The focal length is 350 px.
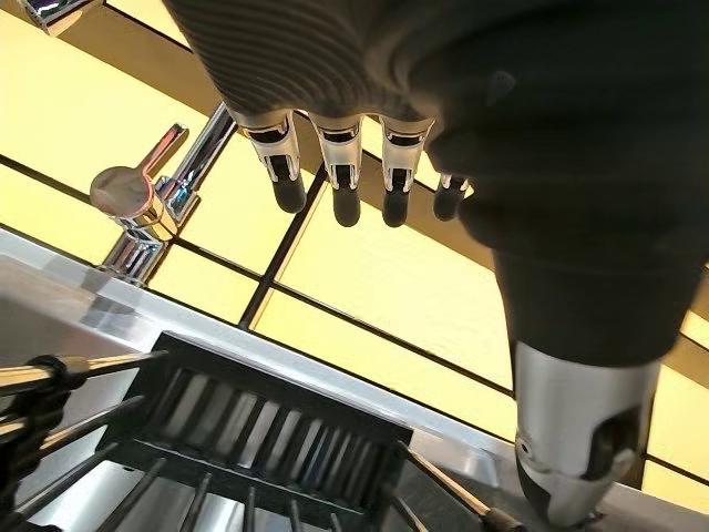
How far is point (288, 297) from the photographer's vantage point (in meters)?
1.114

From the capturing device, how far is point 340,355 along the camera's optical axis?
1.148m

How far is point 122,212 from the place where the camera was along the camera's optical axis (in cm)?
40.4

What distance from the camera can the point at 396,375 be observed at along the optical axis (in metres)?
1.193

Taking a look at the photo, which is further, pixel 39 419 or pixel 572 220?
pixel 39 419

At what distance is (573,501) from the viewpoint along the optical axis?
8.3cm

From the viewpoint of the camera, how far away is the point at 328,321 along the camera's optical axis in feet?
3.748

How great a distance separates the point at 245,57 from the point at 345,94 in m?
0.021

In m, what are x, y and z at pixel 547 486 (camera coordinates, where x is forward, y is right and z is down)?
(0.084, 0.045, 0.048)

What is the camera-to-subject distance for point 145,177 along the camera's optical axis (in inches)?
16.11

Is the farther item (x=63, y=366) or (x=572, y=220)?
(x=63, y=366)

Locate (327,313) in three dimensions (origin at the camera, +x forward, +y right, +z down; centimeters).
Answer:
(114.3, -11.5, 9.0)

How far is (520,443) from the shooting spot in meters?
0.088

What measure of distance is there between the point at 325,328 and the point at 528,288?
1.095m

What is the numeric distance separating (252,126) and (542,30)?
87 millimetres

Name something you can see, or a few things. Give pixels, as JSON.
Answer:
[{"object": "yellow tiled wall", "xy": [421, 277]}, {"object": "chrome faucet", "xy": [137, 198]}]

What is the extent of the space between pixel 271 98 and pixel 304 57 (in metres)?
0.018

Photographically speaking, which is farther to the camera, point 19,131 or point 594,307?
point 19,131
